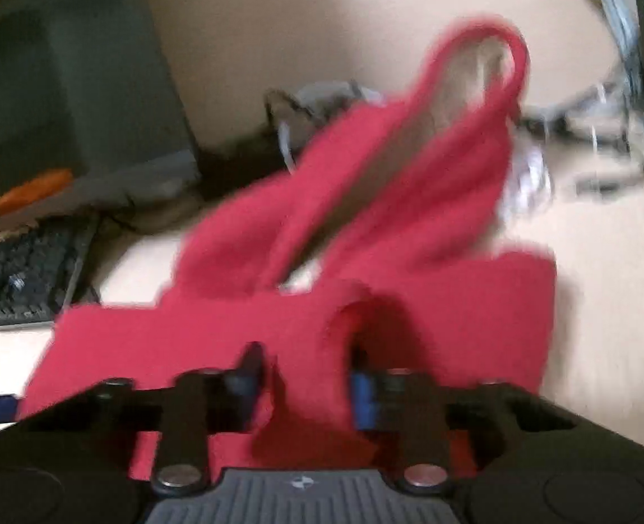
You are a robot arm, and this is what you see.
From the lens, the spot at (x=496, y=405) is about 3 in away.
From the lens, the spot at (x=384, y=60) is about 15 in away.
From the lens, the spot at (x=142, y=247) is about 18 in away.
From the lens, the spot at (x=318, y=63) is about 15 in away.
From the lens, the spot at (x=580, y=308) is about 9 in away.
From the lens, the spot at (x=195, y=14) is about 15 in away.
